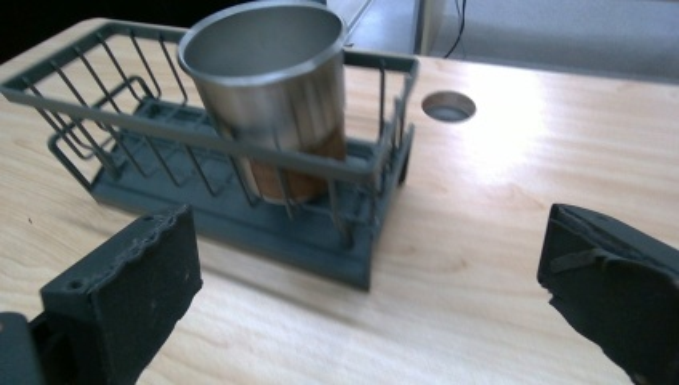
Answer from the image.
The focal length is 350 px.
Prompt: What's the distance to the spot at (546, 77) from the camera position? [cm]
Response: about 34.4 centimetres

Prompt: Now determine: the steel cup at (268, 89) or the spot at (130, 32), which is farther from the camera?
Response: the spot at (130, 32)

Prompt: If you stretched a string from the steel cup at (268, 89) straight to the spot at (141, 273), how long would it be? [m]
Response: about 0.092 metres

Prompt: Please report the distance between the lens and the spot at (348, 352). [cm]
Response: about 19.0 centimetres

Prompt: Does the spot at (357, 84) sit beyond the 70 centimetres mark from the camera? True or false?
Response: false

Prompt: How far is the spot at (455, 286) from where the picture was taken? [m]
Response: about 0.210 metres

